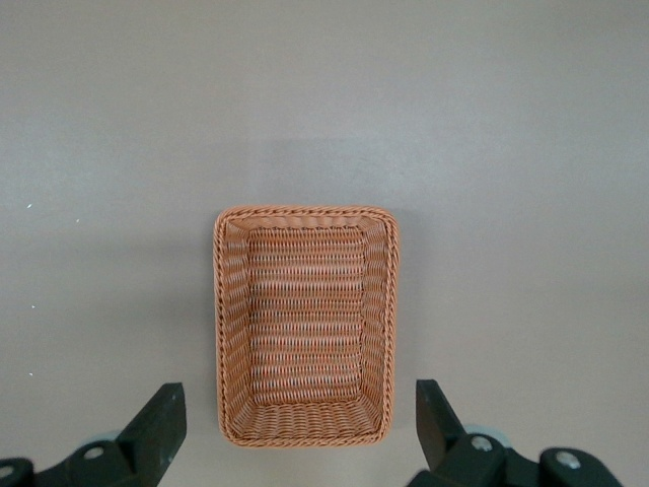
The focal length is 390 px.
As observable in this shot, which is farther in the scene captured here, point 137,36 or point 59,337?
point 59,337

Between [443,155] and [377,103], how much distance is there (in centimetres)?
12.1

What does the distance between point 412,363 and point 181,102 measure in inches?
20.22

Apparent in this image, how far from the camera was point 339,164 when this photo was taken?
566mm

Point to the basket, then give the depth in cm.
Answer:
(228, 325), 53.6 cm

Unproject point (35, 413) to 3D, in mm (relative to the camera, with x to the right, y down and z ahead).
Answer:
(-446, 258, 596)

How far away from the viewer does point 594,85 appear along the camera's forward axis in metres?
0.561

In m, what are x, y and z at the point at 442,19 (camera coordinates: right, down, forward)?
(0.162, -0.316, 0.545)

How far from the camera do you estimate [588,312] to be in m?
0.603

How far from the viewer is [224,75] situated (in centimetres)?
54.7

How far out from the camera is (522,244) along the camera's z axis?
588 mm

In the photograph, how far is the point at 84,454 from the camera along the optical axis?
10.1 centimetres

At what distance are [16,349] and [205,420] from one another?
0.301 metres

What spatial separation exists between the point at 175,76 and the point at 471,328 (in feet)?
1.862

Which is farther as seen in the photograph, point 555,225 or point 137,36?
point 555,225

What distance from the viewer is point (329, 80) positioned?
0.551 meters

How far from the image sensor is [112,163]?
557 millimetres
